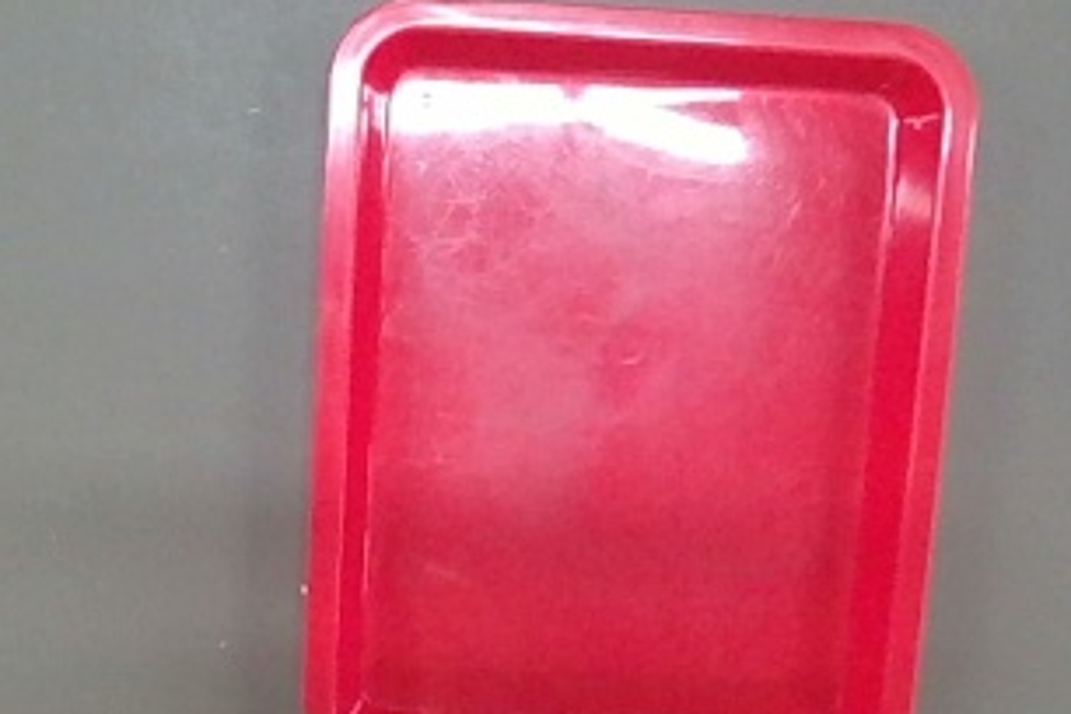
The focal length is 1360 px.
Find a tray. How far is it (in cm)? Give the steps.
Position in the image: (642, 253)
Endpoints: (321, 385), (939, 421)
Size in pixels = √((939 − 321)² + (421 − 385)²) = 619 px
Actual size ≈ 25.9 cm
Distance from the camera = focal length × actual size / size in pixels = 1360 × 25.9 / 619 = 56.9 cm
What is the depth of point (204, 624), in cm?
61.0
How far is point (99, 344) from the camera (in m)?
0.591
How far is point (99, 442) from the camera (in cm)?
59.8
